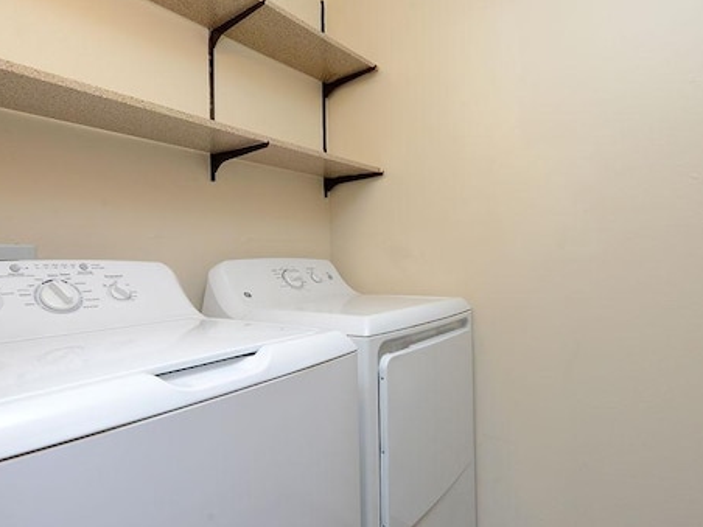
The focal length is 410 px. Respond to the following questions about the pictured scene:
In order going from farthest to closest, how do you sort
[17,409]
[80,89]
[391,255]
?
[391,255]
[80,89]
[17,409]

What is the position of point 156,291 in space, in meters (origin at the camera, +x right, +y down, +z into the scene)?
(-0.51, 0.07, 1.14)

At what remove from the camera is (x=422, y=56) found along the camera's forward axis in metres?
1.66

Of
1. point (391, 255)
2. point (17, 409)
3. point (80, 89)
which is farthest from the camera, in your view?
point (391, 255)

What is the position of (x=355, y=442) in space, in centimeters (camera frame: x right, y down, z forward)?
(1, 38, 89)

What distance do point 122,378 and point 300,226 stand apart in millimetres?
1343

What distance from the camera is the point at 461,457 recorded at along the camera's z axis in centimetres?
135

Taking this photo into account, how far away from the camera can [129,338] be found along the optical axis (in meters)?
0.87

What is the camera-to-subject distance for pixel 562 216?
1315 mm

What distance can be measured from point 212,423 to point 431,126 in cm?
138

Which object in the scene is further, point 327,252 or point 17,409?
point 327,252

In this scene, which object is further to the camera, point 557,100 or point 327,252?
point 327,252

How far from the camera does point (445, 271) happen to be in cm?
158

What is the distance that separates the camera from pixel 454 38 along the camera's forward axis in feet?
5.13

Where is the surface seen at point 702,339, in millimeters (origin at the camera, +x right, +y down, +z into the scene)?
(1001, 217, 1083)

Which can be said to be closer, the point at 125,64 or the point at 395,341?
the point at 395,341

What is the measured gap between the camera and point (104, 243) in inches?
50.7

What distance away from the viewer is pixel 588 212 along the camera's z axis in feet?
4.15

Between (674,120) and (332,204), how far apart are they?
1354mm

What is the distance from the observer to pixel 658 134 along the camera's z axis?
3.76ft

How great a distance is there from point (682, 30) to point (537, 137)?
1.55 ft

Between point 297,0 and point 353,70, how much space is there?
397 mm

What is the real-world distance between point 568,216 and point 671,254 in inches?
12.2
